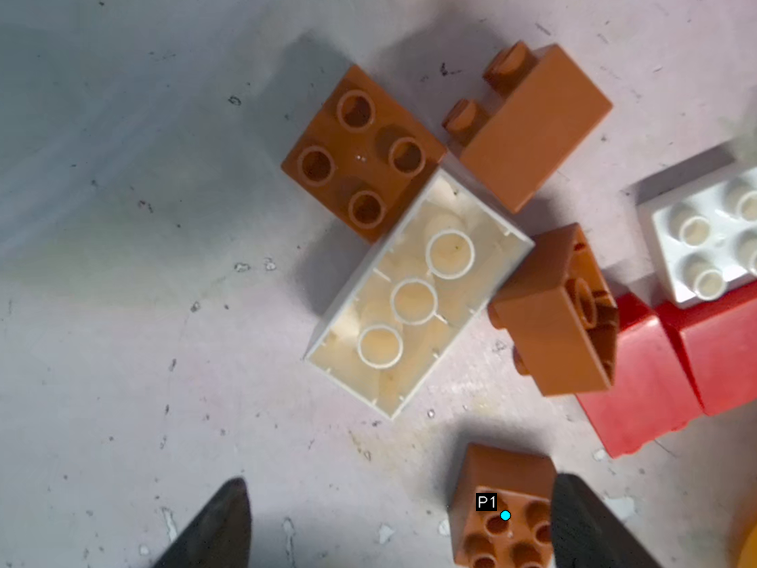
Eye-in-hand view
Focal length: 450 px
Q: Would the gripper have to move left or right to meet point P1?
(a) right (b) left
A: a
